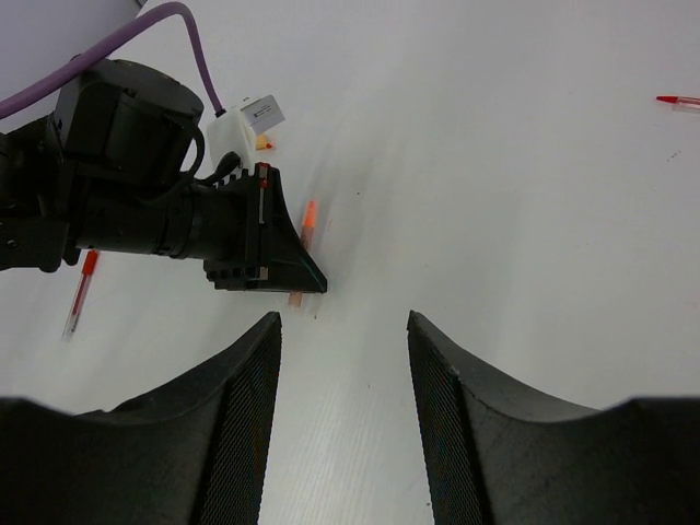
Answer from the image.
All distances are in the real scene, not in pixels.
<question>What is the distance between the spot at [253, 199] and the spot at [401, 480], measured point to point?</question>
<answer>240 mm.</answer>
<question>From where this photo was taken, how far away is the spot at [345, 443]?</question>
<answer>346 mm.</answer>
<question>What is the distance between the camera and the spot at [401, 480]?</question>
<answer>322 mm.</answer>
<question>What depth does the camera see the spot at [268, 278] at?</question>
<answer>346 mm.</answer>
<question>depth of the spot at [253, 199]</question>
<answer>322 mm.</answer>
